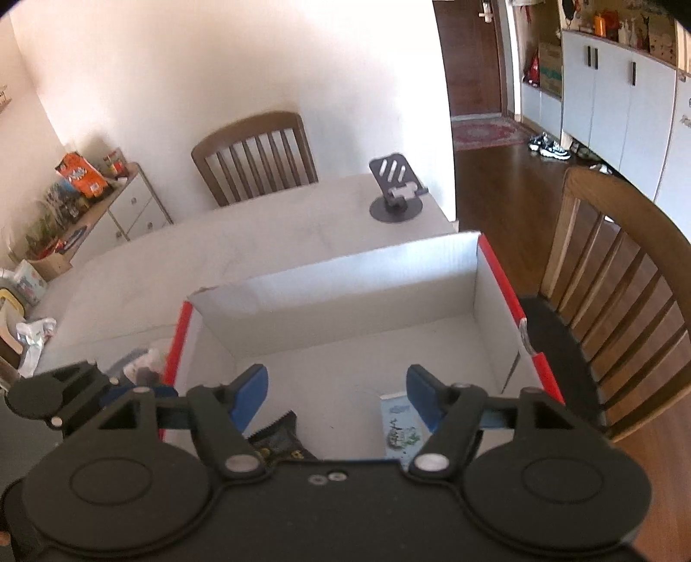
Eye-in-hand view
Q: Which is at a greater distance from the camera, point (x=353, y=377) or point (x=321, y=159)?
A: Point (x=321, y=159), by depth.
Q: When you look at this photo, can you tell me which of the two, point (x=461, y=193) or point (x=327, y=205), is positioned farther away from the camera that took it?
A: I'd go with point (x=461, y=193).
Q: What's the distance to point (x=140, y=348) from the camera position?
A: About 0.420 m from the camera.
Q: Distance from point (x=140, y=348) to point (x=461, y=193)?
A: Estimated: 1.790 m.
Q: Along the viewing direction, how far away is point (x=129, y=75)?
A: About 0.817 m.
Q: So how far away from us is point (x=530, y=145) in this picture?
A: Estimated at 1.926 m.
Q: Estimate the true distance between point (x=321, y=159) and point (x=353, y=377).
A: 1.101 m
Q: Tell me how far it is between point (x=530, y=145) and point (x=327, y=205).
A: Around 2.252 m.
